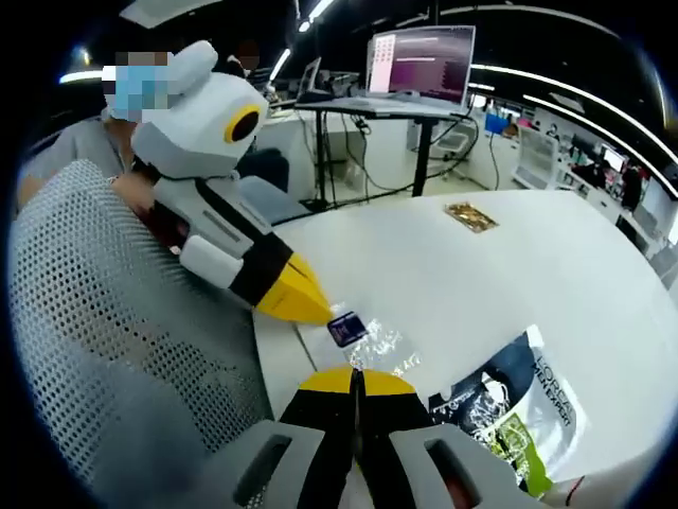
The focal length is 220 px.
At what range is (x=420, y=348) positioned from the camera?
0.445 ft

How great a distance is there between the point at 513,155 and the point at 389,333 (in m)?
2.60

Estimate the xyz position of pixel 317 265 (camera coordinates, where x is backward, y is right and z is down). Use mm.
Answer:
(-195, -31, 1)

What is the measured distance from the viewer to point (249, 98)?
0.09 m

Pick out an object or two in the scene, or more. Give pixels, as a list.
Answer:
- grey mesh chair (95, 317)
- clear sachet (370, 343)

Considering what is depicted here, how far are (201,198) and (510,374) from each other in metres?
0.22

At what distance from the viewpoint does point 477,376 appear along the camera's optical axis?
11.3 centimetres

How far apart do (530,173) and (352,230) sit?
2004 millimetres

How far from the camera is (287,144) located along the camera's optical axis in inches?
51.73

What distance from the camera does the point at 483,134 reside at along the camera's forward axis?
2.05 m

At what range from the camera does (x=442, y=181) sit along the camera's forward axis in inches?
95.02

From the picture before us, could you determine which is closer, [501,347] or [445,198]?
[501,347]

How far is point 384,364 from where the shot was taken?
128mm

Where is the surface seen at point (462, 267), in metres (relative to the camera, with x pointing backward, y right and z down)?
(-0.195, 0.103, 0.003)

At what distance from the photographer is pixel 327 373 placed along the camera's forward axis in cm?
9.9

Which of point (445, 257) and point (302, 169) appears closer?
point (445, 257)

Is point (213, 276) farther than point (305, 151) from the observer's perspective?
No

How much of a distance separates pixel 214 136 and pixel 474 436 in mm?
218
